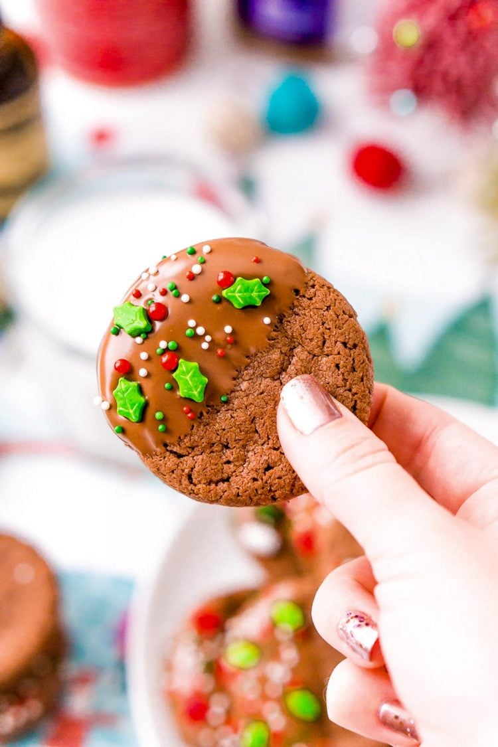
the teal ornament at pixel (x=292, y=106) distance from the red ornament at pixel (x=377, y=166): 2 inches.
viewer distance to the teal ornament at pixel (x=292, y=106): 18 inches.
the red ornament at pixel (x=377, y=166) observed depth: 17 inches.
